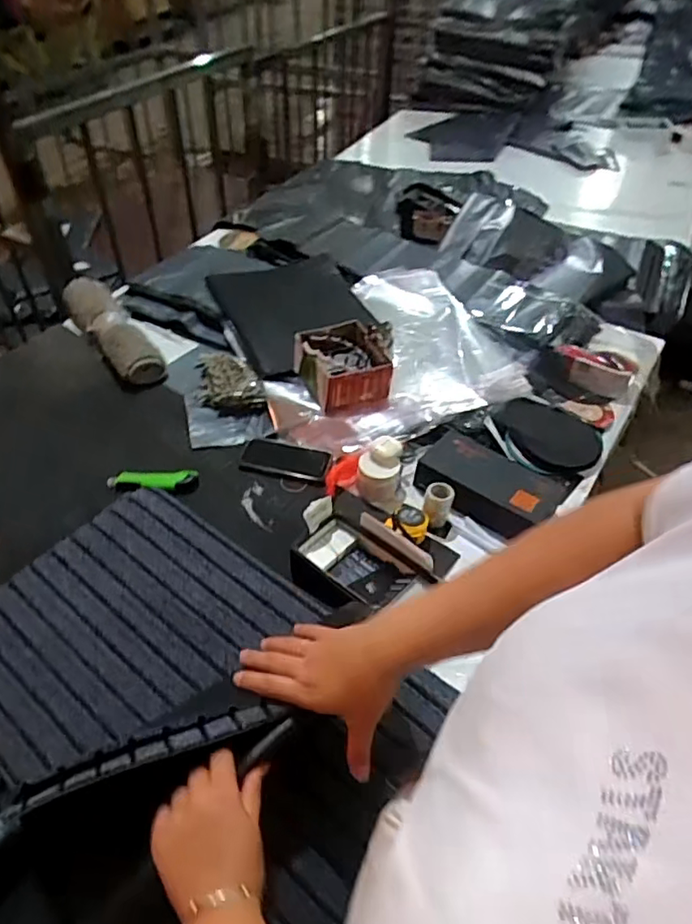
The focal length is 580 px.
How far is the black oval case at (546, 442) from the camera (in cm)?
103.5
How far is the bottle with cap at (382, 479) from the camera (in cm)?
98.2
